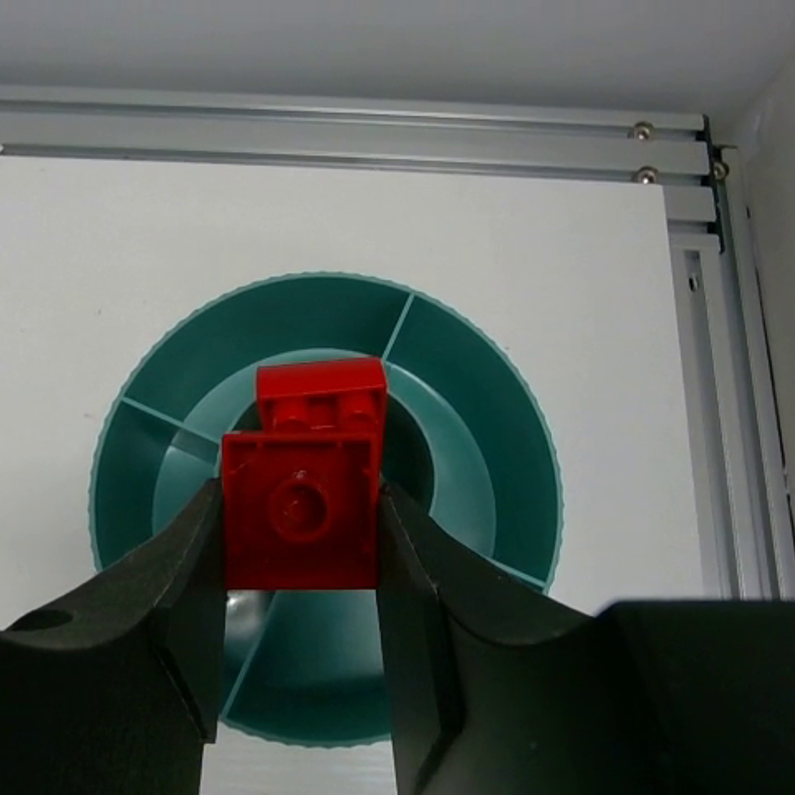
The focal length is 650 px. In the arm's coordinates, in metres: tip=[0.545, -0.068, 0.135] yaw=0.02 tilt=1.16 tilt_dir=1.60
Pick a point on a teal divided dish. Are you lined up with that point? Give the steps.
Teal divided dish: at (466, 439)
Where the gripper would land if it went straight down: (302, 500)
Error right in the image ~ 0.064 m
Error up in the image ~ 0.043 m
Image right, in the arm's axes = (cos(yaw), sin(yaw)) = (cos(0.02), sin(0.02)) = (1.000, 0.020)
Image up, in the arm's axes = (-sin(yaw), cos(yaw)) = (-0.020, 1.000)
Move = error right * image right + error up * image up = 0.064 * (1.000, 0.020) + 0.043 * (-0.020, 1.000) = (0.063, 0.044) m
Goal = tip + move = (0.545, -0.068) + (0.063, 0.044) = (0.608, -0.024) m
Length of the move = sqrt(0.063**2 + 0.044**2) = 0.077 m
Lined up (within 0.02 m)? 0.077 >= 0.02, so no
